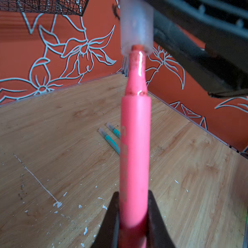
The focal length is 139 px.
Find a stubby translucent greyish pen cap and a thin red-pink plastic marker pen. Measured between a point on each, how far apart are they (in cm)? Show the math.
Stubby translucent greyish pen cap: at (136, 23), depth ~ 6.3 cm
Thin red-pink plastic marker pen: at (135, 150), depth ~ 6.5 cm
Gap across the image ~ 5.4 cm
Depth gap = 6.5 - 6.3 = 0.2 cm
Straight-line distance = sqrt(gap across the image**2 + depth gap**2) = sqrt(5.4**2 + 0.2**2) = 5.4 cm
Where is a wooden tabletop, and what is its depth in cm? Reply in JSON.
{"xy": [3, 167], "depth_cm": 32.2}
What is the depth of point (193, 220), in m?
0.331
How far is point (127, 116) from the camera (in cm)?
6.4
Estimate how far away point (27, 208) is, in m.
0.280
